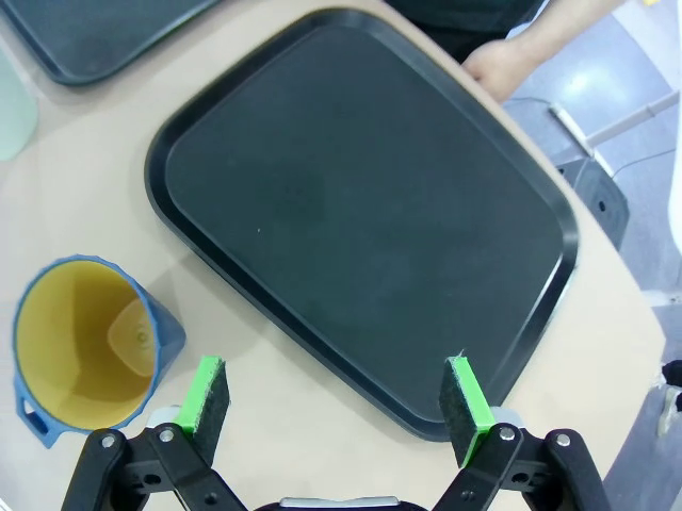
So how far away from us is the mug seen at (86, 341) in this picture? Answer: 20.2 centimetres.
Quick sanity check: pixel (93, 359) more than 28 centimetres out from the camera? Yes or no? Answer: No.
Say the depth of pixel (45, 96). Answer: 24.2 centimetres.
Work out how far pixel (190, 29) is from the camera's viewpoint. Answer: 27.9 centimetres.
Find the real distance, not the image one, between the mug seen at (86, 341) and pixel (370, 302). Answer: 20.1 centimetres.
